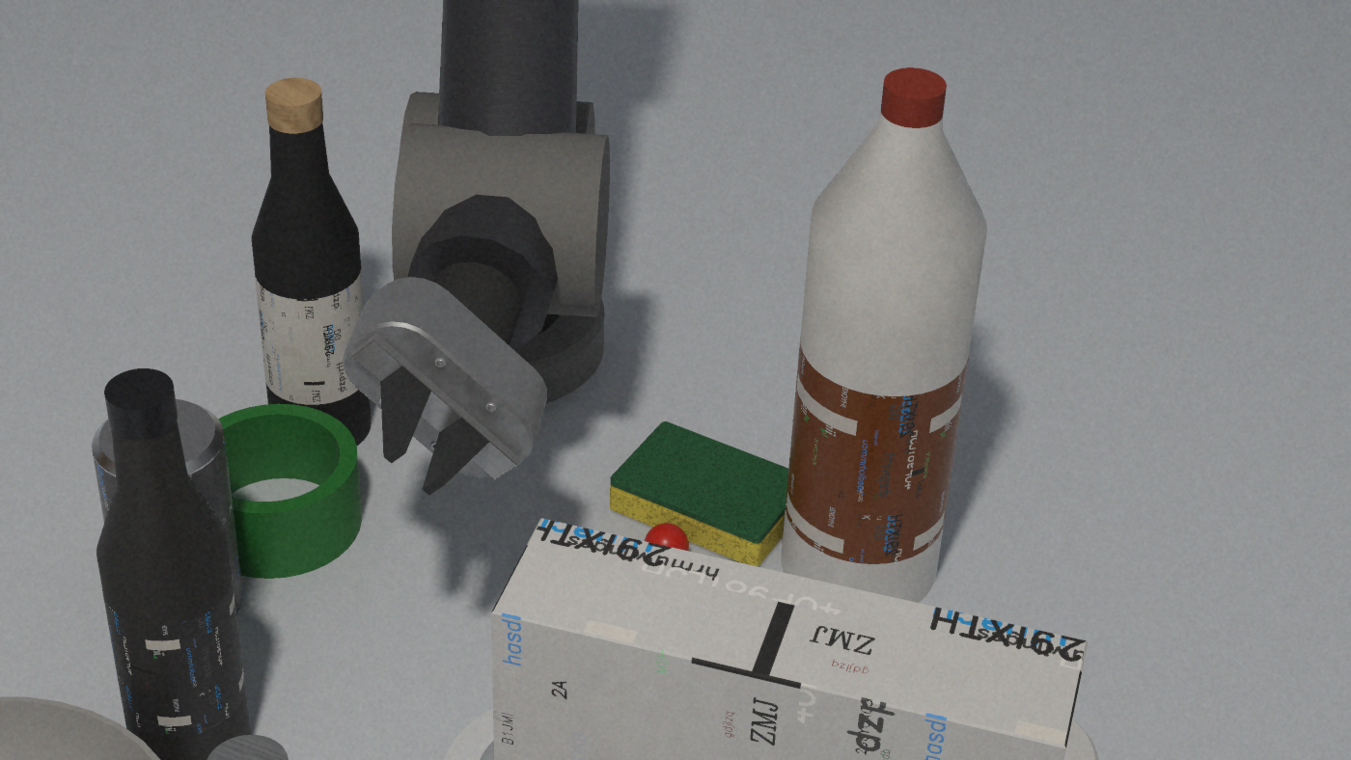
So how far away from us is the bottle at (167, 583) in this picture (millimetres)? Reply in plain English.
Estimated at 993 mm.
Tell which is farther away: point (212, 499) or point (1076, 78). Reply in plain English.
Point (1076, 78) is more distant.
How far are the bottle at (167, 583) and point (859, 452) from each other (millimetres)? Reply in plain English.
357 mm
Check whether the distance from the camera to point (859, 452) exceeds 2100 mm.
no
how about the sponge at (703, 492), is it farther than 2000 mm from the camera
no
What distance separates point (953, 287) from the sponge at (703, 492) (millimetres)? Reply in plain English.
Approximately 232 mm.
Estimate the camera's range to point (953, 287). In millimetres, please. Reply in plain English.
Close to 1067 mm.
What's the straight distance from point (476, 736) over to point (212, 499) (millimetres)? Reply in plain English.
I get 183 mm.
